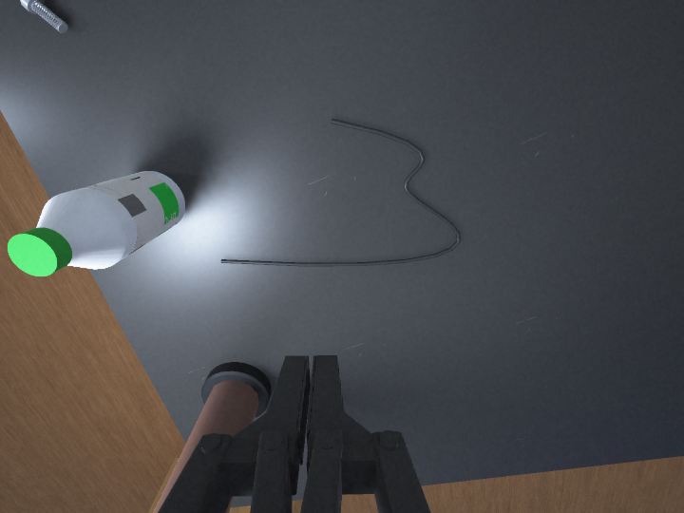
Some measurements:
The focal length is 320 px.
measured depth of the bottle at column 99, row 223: 236mm
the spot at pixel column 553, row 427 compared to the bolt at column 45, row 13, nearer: the bolt at column 45, row 13
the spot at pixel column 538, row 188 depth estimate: 338mm
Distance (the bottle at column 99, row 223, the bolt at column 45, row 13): 196mm
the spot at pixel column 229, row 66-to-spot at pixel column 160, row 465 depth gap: 1233mm
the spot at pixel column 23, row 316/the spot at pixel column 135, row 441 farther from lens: the spot at pixel column 135, row 441
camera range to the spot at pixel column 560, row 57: 291mm
